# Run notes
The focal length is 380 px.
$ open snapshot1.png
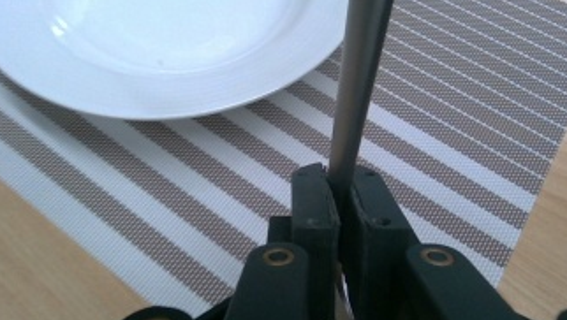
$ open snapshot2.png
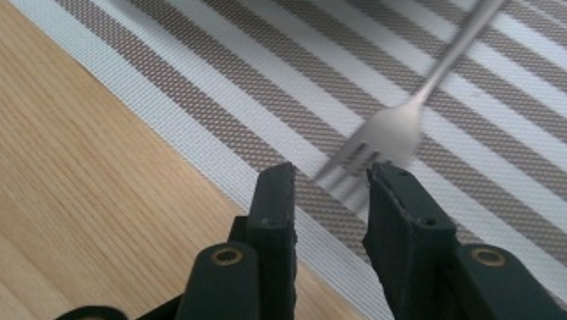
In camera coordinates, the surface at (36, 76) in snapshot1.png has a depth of eighteen centimetres.
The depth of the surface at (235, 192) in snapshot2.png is fourteen centimetres.
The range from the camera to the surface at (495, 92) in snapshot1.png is twenty-two centimetres.
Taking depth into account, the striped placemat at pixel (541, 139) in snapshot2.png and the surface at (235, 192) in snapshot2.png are twelve centimetres apart.
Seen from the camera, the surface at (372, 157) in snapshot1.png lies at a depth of twenty centimetres.
